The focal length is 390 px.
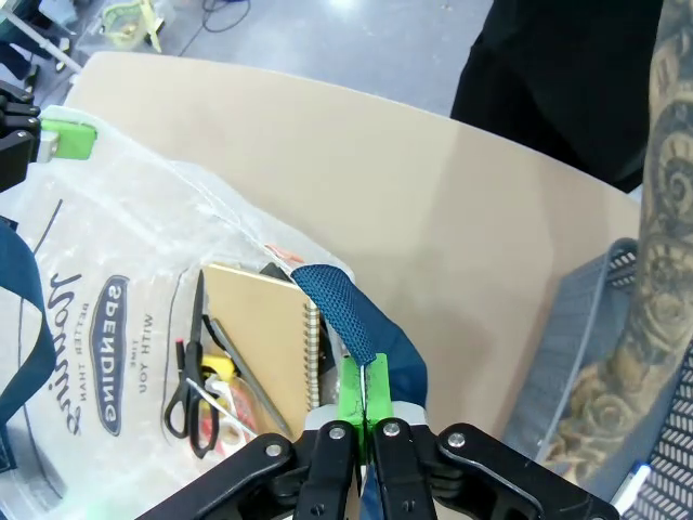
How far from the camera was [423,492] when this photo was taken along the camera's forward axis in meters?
0.07

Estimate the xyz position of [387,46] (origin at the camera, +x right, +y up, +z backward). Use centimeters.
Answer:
(8.7, 55.1, -86.8)

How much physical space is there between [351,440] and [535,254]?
0.976ft

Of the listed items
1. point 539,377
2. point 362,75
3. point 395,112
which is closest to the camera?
point 539,377

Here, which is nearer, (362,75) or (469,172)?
(469,172)

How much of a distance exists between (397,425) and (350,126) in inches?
14.32

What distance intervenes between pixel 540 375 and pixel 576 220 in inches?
5.86

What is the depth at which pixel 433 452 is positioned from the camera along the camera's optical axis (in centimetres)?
9.0

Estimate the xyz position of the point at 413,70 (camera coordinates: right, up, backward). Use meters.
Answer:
(0.147, 0.474, -0.858)

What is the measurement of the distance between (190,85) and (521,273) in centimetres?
48.9

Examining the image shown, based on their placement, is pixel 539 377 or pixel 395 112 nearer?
pixel 539 377

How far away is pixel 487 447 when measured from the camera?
0.278 ft

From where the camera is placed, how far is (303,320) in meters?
0.31

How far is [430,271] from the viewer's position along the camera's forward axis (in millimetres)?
359

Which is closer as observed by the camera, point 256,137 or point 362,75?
point 256,137

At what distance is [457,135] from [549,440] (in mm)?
287

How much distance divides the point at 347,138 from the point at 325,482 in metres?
0.37

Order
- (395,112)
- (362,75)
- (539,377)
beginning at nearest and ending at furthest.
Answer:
(539,377)
(395,112)
(362,75)

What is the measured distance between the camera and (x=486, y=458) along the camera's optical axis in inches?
3.20

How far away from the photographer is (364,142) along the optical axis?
39.6 centimetres

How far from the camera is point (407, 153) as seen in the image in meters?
0.38

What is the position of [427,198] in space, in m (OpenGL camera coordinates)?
(0.072, 0.066, -0.369)

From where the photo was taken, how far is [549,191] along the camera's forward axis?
335 mm
